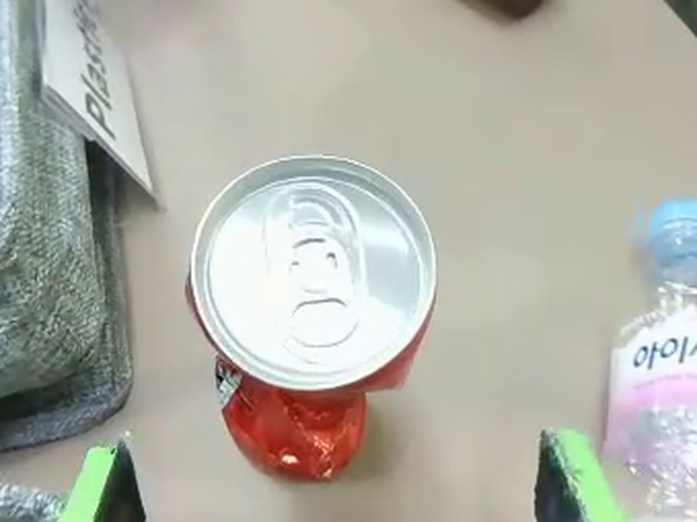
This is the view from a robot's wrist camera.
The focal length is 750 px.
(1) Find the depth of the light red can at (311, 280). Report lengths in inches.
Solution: 6.0 in or so.
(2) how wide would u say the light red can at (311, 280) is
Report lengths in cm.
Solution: Roughly 4.8 cm.
